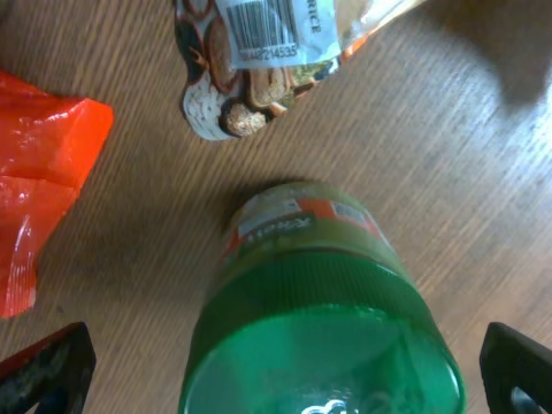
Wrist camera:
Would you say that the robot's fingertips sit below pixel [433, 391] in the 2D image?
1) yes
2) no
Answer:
2)
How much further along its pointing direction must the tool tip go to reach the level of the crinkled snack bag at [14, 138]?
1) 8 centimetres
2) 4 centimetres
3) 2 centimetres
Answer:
2)
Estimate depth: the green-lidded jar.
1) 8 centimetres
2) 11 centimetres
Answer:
1)
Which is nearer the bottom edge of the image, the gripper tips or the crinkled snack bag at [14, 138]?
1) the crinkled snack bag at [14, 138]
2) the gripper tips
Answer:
2)
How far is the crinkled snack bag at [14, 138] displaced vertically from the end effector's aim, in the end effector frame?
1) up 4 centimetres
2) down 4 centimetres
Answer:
1)
